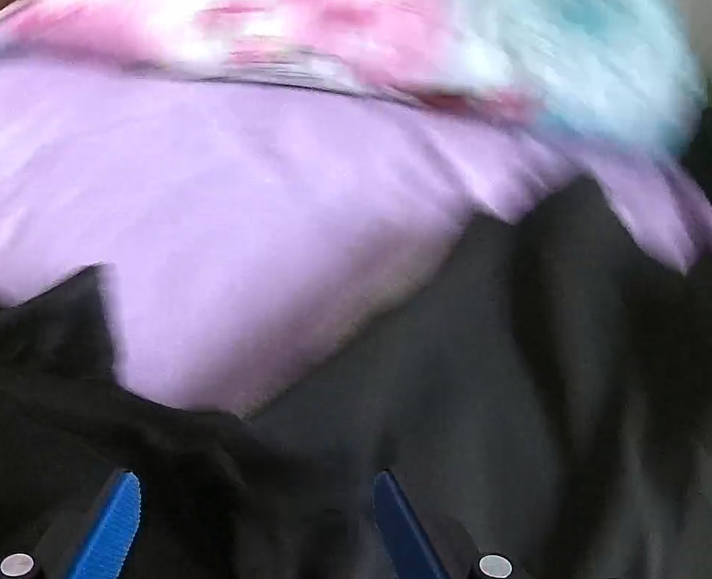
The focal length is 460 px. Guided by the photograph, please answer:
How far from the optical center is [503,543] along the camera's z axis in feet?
0.57

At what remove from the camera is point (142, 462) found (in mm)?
158

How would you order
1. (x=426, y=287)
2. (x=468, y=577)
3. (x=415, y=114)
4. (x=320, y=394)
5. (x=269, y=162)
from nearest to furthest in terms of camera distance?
(x=468, y=577) → (x=320, y=394) → (x=426, y=287) → (x=269, y=162) → (x=415, y=114)

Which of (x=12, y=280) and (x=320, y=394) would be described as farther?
(x=12, y=280)

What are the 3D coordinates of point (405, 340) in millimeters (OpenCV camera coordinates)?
(23, 23, 212)

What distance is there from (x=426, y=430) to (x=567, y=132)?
0.45m

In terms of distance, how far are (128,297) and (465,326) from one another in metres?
0.21

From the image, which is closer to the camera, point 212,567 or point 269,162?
point 212,567

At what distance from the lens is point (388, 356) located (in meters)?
0.21

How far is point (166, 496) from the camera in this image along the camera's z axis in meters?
0.15

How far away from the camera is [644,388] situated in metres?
0.22

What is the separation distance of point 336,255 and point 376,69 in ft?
0.86

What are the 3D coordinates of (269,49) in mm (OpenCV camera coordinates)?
(-83, -280, 468)

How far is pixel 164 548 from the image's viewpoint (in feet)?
0.47

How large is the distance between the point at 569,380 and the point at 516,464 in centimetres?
6.1

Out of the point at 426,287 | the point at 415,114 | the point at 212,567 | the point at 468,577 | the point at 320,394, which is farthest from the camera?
the point at 415,114

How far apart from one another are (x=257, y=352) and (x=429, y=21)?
1.356 feet

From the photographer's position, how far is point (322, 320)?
30.2cm

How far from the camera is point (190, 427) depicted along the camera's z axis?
0.17 m

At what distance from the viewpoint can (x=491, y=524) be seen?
0.18 meters

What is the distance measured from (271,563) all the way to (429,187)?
1.149 feet

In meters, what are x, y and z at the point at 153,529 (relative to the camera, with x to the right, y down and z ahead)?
(-0.077, 0.094, 0.147)
